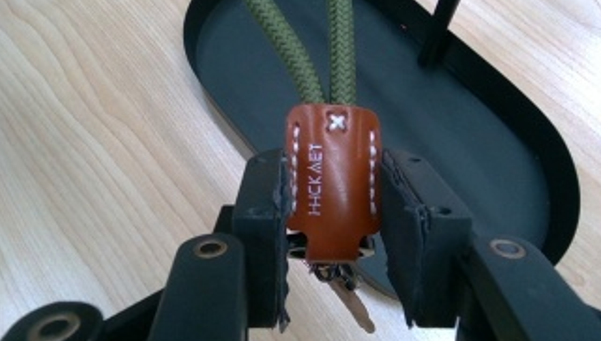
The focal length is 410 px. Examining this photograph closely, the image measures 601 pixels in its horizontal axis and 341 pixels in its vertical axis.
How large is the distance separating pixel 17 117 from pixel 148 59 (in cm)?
10.5

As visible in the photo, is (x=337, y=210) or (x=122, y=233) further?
(x=122, y=233)

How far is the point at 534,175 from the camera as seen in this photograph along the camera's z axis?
26.8 centimetres

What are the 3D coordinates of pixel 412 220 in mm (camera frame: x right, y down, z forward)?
(22, 10, 79)

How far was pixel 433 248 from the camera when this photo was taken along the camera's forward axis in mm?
75

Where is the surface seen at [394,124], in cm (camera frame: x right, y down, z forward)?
(6.6, -3.2, 28.4)

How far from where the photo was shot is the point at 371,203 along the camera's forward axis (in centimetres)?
10.1

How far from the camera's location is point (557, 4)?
316mm

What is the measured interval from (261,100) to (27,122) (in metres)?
0.17

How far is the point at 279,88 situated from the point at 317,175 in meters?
0.21

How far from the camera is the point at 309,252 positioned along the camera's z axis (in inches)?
3.85

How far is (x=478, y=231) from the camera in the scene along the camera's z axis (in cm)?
25.8

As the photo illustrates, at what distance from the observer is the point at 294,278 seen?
0.26 m

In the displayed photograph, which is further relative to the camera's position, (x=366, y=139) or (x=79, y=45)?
(x=79, y=45)

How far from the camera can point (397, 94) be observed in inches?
11.49

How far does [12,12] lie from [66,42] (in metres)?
0.06

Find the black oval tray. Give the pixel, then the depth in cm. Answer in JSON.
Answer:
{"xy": [502, 178], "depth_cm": 26.8}

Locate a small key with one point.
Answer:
(354, 302)

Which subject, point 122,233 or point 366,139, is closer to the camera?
point 366,139
